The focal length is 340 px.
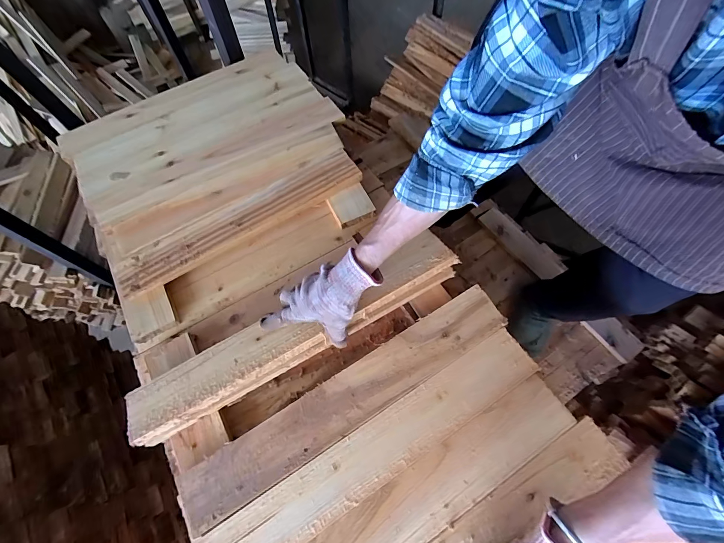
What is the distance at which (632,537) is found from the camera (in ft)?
0.93

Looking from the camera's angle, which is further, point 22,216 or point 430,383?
point 22,216

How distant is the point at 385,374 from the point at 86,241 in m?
1.52

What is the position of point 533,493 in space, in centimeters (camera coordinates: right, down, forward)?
(20.7, 26.8, 40.9)

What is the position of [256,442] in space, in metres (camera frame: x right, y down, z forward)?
(-0.139, 0.226, 0.448)

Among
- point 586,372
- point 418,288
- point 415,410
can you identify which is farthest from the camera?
point 586,372

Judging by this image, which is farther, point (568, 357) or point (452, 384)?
point (568, 357)

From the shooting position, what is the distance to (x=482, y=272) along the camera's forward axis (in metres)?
1.03

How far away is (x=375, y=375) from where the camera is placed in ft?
1.56

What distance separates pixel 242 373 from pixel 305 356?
8.8cm

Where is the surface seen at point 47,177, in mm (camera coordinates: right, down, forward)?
(-1363, -409, 1472)

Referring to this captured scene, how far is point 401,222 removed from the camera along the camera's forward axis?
405mm

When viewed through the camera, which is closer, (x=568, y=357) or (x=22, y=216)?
(x=568, y=357)

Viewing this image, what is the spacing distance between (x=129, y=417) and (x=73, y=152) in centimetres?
58.0

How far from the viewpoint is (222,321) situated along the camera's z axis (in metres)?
0.56

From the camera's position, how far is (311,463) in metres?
0.43

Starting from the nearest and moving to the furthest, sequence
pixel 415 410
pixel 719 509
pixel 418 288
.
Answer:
pixel 719 509 → pixel 415 410 → pixel 418 288

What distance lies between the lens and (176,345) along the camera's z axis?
53.0cm

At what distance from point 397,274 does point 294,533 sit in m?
0.35

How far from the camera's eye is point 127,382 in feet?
3.75

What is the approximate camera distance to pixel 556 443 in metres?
0.43

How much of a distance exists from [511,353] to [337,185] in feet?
1.33

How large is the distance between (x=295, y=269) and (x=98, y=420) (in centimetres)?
77.5
